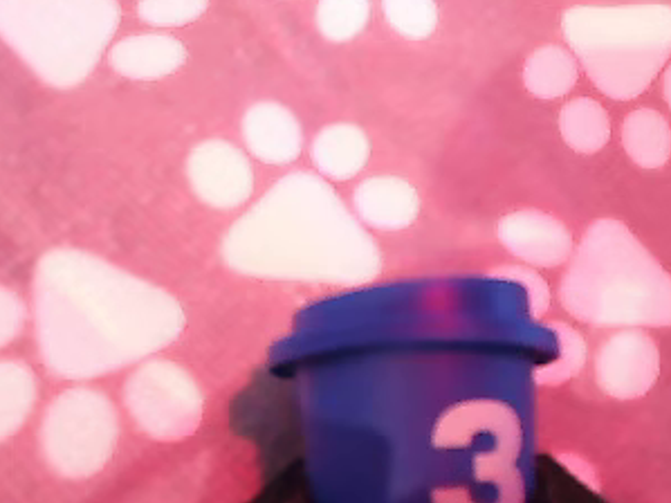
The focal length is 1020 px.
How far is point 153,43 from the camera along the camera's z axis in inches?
5.88

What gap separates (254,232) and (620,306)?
53 millimetres

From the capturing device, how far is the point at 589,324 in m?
0.14

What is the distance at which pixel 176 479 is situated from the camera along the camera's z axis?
125mm

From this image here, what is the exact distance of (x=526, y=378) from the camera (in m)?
0.12

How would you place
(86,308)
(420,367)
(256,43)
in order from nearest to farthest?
(420,367) → (86,308) → (256,43)

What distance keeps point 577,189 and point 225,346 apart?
0.192 ft

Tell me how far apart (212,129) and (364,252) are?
28 mm

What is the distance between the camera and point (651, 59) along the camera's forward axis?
0.16 metres

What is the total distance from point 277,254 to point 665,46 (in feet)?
0.24

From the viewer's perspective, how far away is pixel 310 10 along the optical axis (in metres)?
0.16

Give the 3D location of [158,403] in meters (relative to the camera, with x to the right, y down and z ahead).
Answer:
(-0.022, 0.019, 0.128)

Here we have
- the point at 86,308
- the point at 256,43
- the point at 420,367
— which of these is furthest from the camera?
the point at 256,43

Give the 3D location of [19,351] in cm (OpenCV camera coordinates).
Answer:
(-3.9, 1.2, 12.7)

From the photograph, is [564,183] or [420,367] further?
[564,183]

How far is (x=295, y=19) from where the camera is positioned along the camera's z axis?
15.6 centimetres

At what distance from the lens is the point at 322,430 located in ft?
0.38

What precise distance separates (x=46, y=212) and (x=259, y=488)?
46mm

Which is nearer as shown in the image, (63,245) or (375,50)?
(63,245)

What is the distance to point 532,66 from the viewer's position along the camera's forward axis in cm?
16.0

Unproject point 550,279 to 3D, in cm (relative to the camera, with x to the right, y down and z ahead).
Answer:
(3.1, 0.4, 14.5)

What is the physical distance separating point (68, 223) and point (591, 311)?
2.87 inches

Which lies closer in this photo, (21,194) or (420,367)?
(420,367)
